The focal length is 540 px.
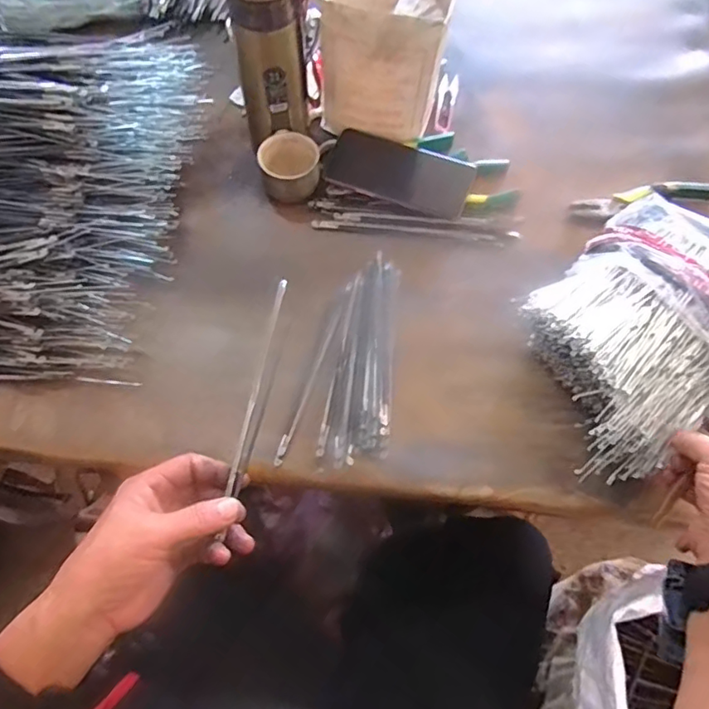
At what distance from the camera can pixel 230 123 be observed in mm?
628

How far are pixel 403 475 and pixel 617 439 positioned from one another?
17.3 centimetres

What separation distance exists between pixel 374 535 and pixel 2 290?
71.4cm

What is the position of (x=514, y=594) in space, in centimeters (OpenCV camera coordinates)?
(17.2, 26.0, 60.3)

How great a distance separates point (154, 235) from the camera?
0.539 metres

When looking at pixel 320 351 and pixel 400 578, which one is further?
pixel 400 578

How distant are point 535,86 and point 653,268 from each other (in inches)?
12.60

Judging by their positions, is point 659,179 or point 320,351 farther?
point 659,179

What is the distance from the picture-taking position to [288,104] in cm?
53.5

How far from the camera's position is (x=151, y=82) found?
22.04 inches

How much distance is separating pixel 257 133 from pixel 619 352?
1.346ft

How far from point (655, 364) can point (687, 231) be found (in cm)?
14.3

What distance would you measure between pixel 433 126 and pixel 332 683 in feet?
2.090

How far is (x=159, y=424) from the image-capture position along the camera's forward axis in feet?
1.589

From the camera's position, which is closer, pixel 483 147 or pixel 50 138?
pixel 50 138

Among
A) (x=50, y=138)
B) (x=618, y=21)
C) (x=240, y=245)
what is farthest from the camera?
(x=618, y=21)

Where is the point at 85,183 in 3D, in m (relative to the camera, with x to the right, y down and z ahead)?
(-0.253, -0.160, 0.494)

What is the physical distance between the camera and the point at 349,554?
0.944m

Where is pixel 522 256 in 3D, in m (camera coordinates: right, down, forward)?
(0.169, -0.099, 0.554)

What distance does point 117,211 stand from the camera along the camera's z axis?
52.0 cm

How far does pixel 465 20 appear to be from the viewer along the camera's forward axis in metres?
0.706

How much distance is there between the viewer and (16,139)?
1.556 ft

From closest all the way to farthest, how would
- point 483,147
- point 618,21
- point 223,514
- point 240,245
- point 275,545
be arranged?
point 223,514
point 240,245
point 483,147
point 618,21
point 275,545
